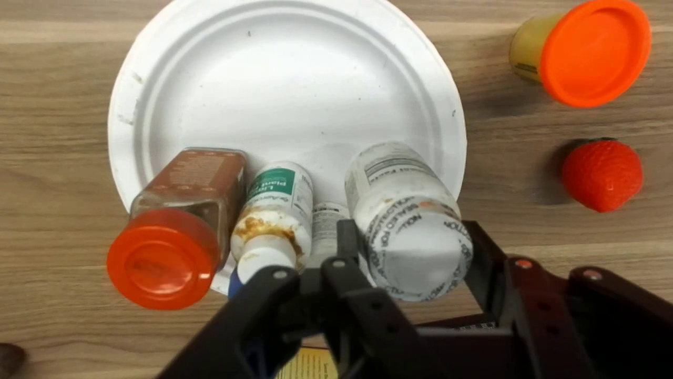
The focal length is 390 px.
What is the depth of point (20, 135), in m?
0.243
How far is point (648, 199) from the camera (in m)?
0.287
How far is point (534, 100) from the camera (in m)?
0.252
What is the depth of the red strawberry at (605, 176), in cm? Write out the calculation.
Real span: about 4.3 cm
Edges: (580, 146), (626, 201)
Span in pixels = sqrt((626 - 580)^2 + (201 - 146)^2) = 72 px
Depth = focal length * real span / span in pixels = 390 * 4.3 / 72 = 23.3 cm
